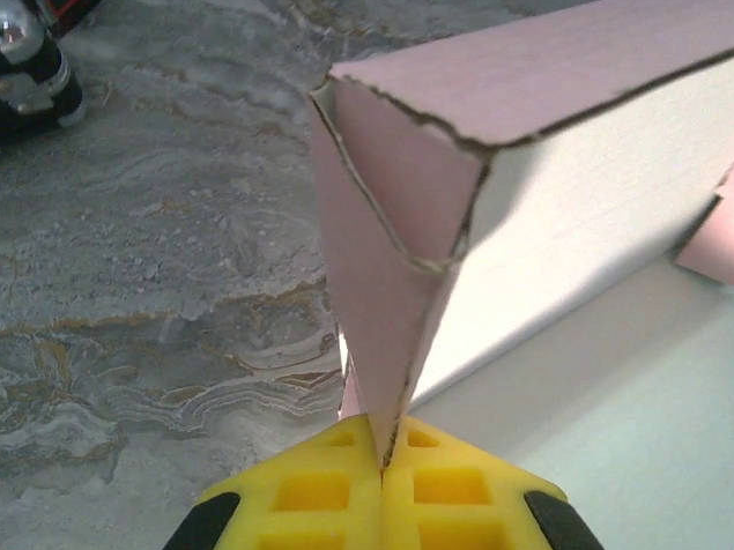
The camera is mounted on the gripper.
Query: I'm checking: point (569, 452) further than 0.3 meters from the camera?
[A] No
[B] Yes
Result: A
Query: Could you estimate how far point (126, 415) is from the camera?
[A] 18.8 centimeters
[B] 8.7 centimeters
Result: A
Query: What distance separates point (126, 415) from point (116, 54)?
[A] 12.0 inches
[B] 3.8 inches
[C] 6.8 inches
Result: C
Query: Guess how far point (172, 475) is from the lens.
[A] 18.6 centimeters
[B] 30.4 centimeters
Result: A
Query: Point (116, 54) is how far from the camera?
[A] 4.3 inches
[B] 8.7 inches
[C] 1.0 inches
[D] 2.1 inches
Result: B
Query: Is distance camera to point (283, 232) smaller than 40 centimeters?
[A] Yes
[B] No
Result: A
